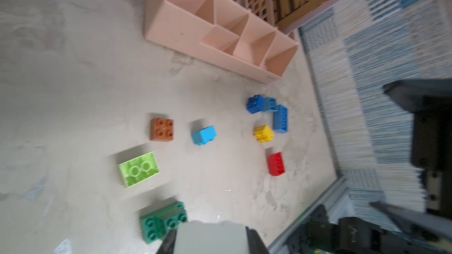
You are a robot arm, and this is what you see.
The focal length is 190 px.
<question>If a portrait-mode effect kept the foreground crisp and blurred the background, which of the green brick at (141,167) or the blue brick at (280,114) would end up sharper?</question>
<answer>the green brick</answer>
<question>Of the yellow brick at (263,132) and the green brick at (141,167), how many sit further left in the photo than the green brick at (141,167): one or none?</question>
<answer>none</answer>
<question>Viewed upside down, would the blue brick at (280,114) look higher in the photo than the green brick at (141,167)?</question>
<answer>no</answer>
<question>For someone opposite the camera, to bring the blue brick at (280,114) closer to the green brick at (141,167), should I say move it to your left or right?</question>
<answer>right</answer>
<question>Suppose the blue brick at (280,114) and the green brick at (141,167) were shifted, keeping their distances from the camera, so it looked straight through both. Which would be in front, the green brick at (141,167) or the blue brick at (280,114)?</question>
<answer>the green brick</answer>
